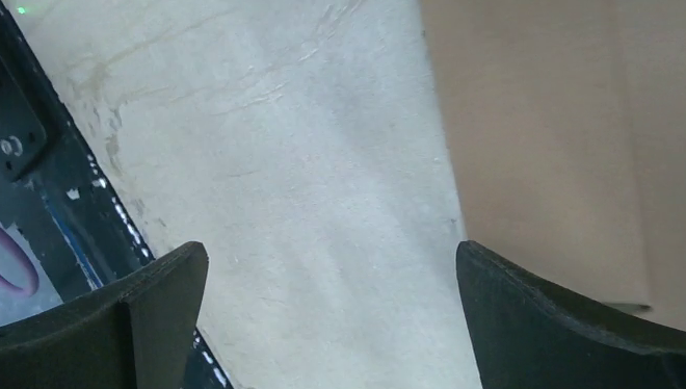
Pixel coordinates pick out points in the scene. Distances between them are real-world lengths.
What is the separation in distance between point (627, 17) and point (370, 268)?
0.139 meters

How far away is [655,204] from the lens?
0.513 ft

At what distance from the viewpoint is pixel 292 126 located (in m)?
0.211

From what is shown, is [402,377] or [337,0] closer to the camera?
[337,0]

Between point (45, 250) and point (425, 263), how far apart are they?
28.5 centimetres

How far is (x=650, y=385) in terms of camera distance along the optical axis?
0.191ft

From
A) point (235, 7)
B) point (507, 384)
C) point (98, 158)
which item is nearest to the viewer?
point (507, 384)

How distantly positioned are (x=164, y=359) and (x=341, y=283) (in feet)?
0.404

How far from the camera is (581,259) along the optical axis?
0.563 ft

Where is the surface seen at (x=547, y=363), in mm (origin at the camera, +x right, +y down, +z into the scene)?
(39, 33, 87)

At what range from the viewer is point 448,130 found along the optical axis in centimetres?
18.0

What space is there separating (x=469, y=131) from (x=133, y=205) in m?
0.209

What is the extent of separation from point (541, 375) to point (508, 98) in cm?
10.8

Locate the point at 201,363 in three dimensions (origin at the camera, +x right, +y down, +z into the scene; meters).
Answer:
(-0.093, 0.111, 0.291)

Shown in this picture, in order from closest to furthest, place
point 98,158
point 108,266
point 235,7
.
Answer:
point 235,7
point 98,158
point 108,266

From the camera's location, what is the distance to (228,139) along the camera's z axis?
230 mm

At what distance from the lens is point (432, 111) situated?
0.593 ft

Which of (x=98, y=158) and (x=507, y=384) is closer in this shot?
(x=507, y=384)

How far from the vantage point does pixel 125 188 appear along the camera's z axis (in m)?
0.277

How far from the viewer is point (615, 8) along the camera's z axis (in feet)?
0.479

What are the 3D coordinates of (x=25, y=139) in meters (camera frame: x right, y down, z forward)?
(-0.206, -0.035, 0.286)

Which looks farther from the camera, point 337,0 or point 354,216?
point 354,216

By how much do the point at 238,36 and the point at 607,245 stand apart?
0.178 meters
